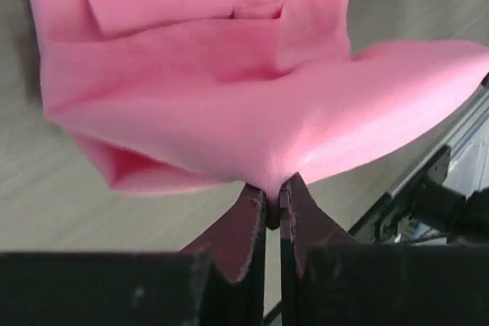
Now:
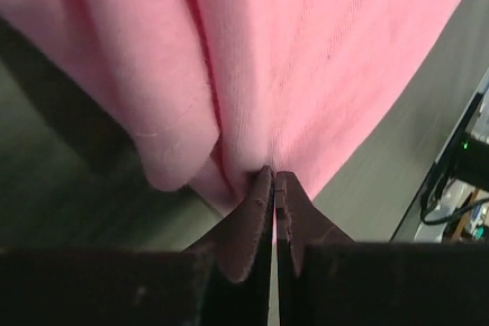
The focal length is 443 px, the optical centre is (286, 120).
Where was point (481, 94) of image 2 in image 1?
[448, 147]
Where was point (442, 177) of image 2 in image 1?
[397, 211]
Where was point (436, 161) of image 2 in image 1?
[392, 194]
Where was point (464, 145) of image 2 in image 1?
[423, 185]
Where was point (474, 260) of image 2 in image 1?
on the gripper
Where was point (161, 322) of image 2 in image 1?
on the gripper
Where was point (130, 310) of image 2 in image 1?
on the gripper
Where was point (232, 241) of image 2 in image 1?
on the gripper
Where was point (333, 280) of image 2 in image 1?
on the gripper
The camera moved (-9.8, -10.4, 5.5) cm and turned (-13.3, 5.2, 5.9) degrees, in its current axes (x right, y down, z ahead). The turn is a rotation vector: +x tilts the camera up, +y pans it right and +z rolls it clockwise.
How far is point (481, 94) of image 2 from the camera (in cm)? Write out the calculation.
In image 1: (448, 147)
Lens distortion: small
Corrected for the turn = (448, 147) rotated by (13.3, -5.2, -5.9) degrees = (403, 29)
Disparity in x = 403 - 481 = -78 px
Pixels from centre = 403 - 286 = 117 px
Depth = (focal length * move right - pixels from centre * move ahead) / disparity = (443 * (-9.8) - 117 * 5.5) / (-78) = (-4341.4 - 643.5) / (-78) = -4984.9 / (-78) = 63.9 cm
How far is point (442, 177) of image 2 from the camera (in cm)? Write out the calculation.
In image 1: (397, 211)
Lens distortion: small
Corrected for the turn = (397, 211) rotated by (13.3, -5.2, -5.9) degrees = (357, 97)
Disparity in x = 357 - 442 = -85 px
Pixels from centre = 357 - 286 = 71 px
Depth = (focal length * move right - pixels from centre * move ahead) / disparity = (443 * (-9.8) - 71 * 5.5) / (-85) = (-4341.4 - 390.5) / (-85) = -4731.9 / (-85) = 55.7 cm
